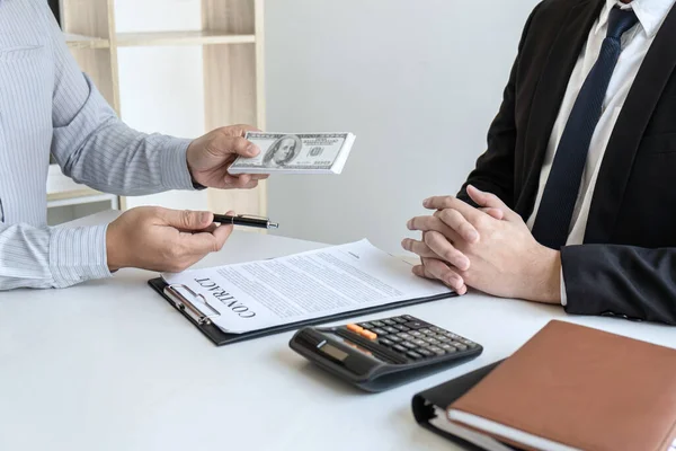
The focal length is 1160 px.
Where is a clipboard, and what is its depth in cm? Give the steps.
Location: (229, 338)
Endpoints: (148, 282), (454, 295)
Size in the image = √((454 - 148)² + (295 - 282)²) = 306 px
True size ≈ 31.5 cm
Distance = focal length · true size / size in the image = 1160 · 31.5 / 306 = 119.4 cm
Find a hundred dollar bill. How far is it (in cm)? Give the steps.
Location: (295, 153)
Endpoints: (230, 166), (350, 148)
Size in the image = √((350 - 230)² + (166 - 148)²) = 121 px
True size ≈ 13.7 cm
Distance = focal length · true size / size in the image = 1160 · 13.7 / 121 = 131.3 cm
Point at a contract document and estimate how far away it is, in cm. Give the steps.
Location: (302, 288)
Endpoints: (165, 281), (444, 285)
Size in the image = √((444 - 165)² + (285 - 281)²) = 279 px
True size ≈ 30.2 cm
Distance = focal length · true size / size in the image = 1160 · 30.2 / 279 = 125.6 cm
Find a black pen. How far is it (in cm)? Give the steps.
Location: (246, 221)
Endpoints: (214, 218), (278, 224)
Size in the image = √((278 - 214)² + (224 - 218)²) = 64 px
True size ≈ 7.1 cm
Distance = focal length · true size / size in the image = 1160 · 7.1 / 64 = 128.7 cm
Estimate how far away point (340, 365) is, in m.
1.04
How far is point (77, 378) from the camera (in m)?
1.06
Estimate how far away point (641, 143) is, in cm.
134.1
